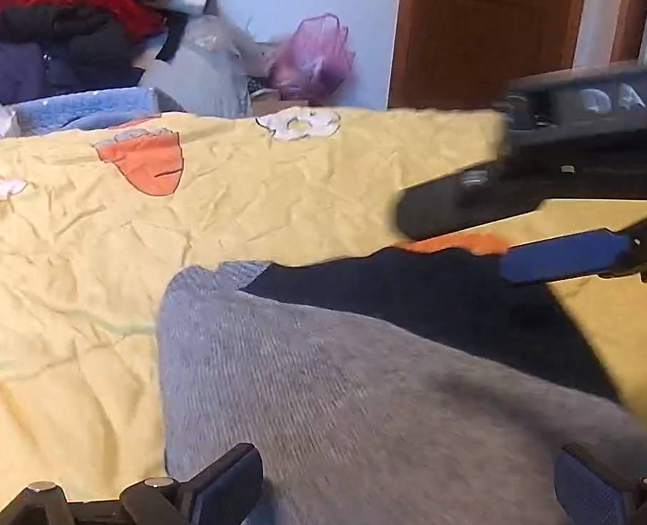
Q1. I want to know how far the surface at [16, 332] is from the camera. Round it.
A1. 26 centimeters

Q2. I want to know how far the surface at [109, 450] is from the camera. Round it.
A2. 20 centimeters

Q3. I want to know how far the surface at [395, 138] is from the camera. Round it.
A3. 54 centimeters

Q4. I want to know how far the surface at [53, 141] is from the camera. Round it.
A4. 52 centimeters

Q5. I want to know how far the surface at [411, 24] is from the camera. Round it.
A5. 216 centimeters

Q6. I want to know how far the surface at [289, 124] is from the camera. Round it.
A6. 56 centimeters

